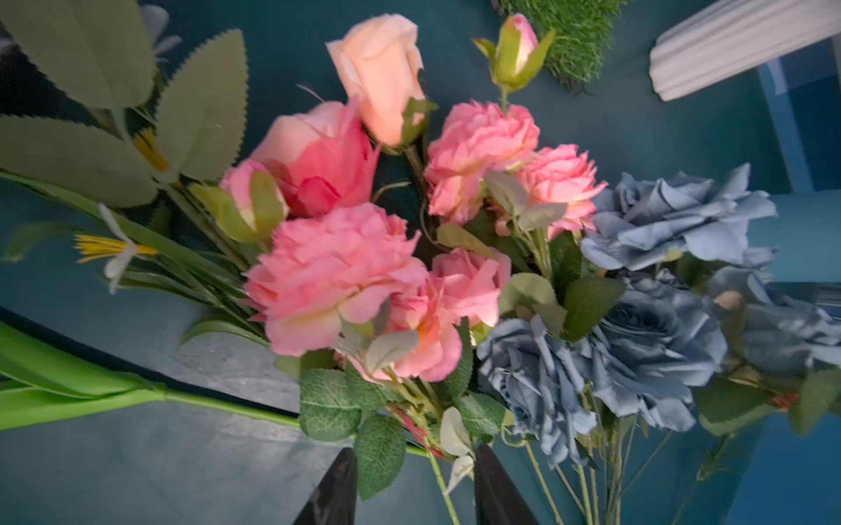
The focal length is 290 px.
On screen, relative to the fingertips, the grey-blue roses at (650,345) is higher.
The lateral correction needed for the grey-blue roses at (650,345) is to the right.
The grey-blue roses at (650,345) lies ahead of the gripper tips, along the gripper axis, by 2.8 in.
